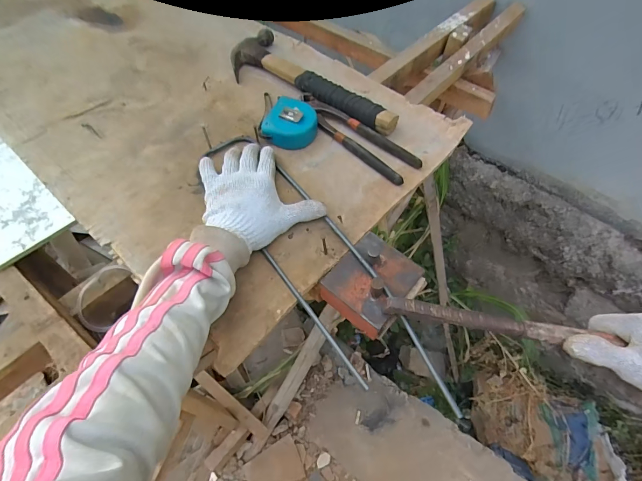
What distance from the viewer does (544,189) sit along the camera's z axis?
119.0cm

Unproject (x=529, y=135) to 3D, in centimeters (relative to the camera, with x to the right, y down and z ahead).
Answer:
(65.4, -32.8, 111.6)

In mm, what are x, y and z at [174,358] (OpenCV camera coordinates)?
(-124, 100, 301)

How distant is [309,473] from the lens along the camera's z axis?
1.19 metres

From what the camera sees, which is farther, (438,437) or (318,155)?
(438,437)

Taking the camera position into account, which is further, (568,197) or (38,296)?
(568,197)

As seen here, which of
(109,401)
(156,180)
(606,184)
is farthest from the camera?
(606,184)

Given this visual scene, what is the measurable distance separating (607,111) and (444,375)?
4.247 ft

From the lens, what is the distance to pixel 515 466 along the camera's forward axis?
1434 mm

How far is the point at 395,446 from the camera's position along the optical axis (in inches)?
47.99

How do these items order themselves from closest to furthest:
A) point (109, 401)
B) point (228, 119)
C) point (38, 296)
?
point (109, 401), point (38, 296), point (228, 119)

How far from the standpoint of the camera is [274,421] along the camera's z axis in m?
1.22

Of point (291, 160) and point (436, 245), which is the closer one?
point (291, 160)

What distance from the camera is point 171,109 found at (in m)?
0.61

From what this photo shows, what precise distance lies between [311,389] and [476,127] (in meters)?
1.10

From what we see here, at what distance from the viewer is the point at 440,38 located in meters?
0.81

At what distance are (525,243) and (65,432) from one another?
1.40 m

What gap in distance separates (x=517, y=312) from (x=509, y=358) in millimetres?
251

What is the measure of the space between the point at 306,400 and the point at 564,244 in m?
1.05

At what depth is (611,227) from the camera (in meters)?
1.13

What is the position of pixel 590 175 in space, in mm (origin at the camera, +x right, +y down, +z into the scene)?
(808, -194, 1068)

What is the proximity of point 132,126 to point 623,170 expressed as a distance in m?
1.23

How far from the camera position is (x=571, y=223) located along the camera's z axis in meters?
1.18
